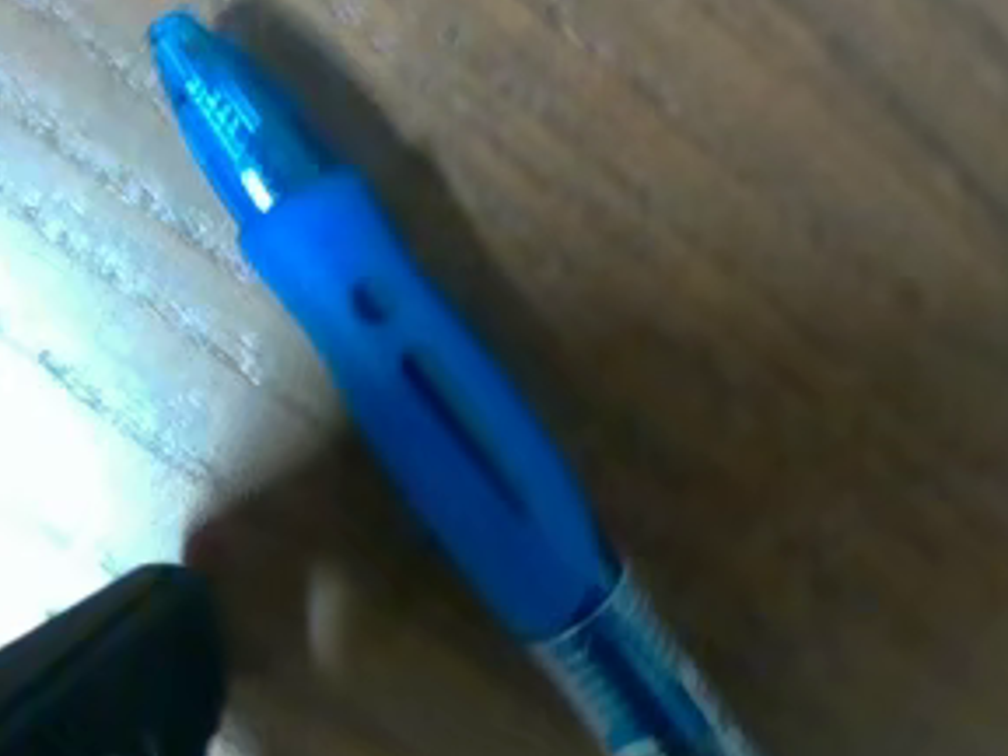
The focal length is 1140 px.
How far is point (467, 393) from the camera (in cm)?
9.0
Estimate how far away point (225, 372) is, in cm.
9.7
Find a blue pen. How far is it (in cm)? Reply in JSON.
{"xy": [449, 425], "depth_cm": 9.0}
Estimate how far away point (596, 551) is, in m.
0.093
